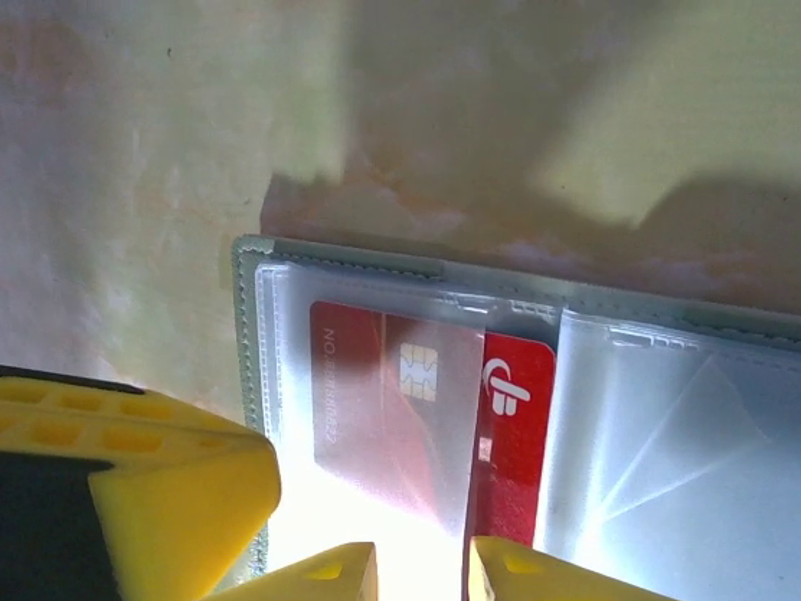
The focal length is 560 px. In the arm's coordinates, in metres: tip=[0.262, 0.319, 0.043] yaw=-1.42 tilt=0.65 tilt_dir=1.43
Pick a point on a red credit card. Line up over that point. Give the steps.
Red credit card: at (395, 378)
Going straight down, the gripper lands at: (492, 503)
Error right in the picture ≈ -0.023 m
Error up in the picture ≈ 0.023 m
Picture right, in the arm's axes = (cos(yaw), sin(yaw)) = (cos(-1.42), sin(-1.42)) = (0.150, -0.989)
Picture up, in the arm's axes = (-sin(yaw), cos(yaw)) = (0.989, 0.150)
Move = error right × picture right + error up × picture up = -0.023 × (0.150, -0.989) + 0.023 × (0.989, 0.150) = (0.019, 0.026) m
New position = tip + move = (0.262, 0.319) + (0.019, 0.026) = (0.281, 0.345) m
Distance to move = √(0.019² + 0.026²) = 0.032 m
Lined up before the move (within 0.02 m)? 0.032 ≥ 0.02, so no
